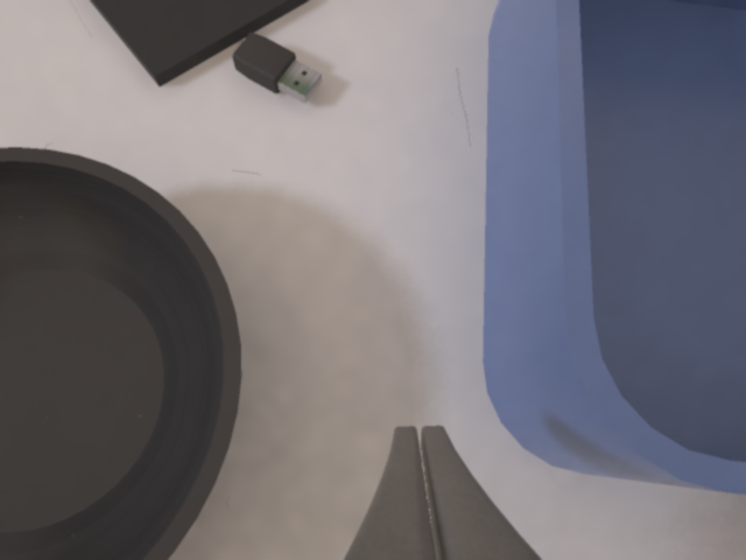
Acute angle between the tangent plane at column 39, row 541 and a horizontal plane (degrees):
37
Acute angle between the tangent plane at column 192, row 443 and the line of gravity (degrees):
41
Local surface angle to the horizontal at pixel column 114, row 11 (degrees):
0
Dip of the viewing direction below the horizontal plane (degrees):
73
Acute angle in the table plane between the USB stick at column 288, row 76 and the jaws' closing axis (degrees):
31
